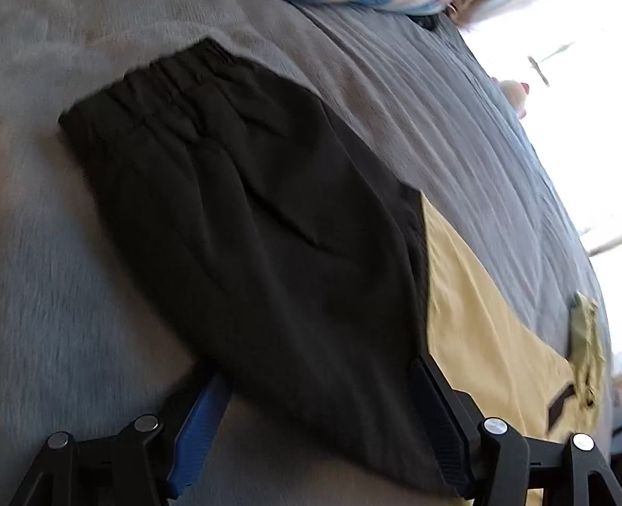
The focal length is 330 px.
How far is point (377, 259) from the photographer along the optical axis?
0.473 feet

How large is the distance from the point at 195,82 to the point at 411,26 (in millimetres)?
559

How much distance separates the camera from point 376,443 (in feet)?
0.377

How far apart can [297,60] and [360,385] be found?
0.219 m

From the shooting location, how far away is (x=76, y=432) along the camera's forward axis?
0.066 m

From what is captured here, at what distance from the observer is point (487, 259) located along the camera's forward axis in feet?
0.902

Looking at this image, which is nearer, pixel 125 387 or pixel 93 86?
pixel 125 387

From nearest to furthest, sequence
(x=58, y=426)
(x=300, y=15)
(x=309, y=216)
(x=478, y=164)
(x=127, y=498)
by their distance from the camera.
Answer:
(x=127, y=498) → (x=58, y=426) → (x=309, y=216) → (x=300, y=15) → (x=478, y=164)

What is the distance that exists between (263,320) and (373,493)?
9.5 centimetres

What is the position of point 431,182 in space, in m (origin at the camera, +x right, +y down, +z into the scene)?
(0.100, -0.060, 0.254)

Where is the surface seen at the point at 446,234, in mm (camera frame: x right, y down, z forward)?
(93, -14, 210)

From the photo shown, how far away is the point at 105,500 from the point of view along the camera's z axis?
0.198 feet

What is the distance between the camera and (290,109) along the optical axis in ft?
0.480

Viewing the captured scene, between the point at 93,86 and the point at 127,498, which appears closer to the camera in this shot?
the point at 127,498

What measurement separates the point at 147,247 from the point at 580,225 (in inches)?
58.49

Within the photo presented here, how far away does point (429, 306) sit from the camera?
0.546 feet

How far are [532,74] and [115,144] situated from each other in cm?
139.3

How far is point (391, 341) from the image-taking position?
137mm

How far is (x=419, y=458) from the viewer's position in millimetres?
124

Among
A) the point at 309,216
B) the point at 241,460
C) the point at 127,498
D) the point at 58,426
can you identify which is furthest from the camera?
the point at 309,216

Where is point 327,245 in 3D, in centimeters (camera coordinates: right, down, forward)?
(0.7, -0.3, 13.8)

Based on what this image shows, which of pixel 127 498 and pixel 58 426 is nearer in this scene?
pixel 127 498

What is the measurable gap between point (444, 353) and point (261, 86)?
17.2 cm
